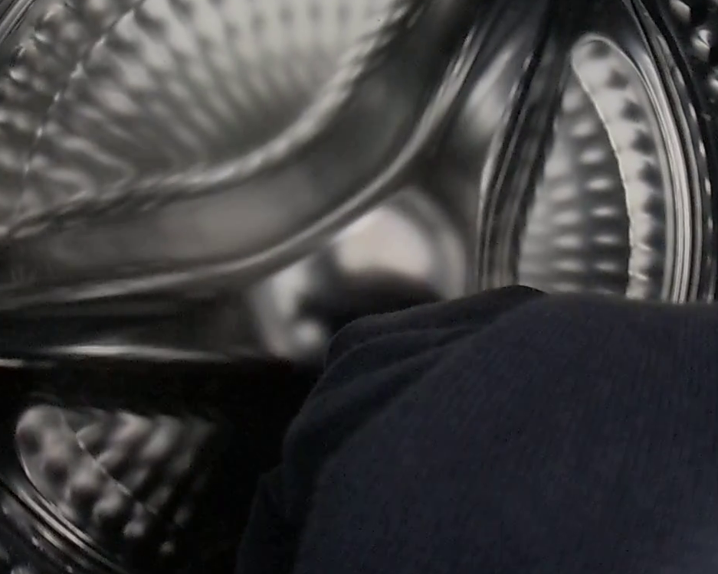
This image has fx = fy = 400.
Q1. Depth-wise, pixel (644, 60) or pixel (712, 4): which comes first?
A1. pixel (712, 4)

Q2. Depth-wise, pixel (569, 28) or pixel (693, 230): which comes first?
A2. pixel (569, 28)

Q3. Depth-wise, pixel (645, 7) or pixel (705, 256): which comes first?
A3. pixel (645, 7)

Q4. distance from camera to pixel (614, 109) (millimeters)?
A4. approximately 211 mm

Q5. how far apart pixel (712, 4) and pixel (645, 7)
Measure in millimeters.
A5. approximately 43 mm

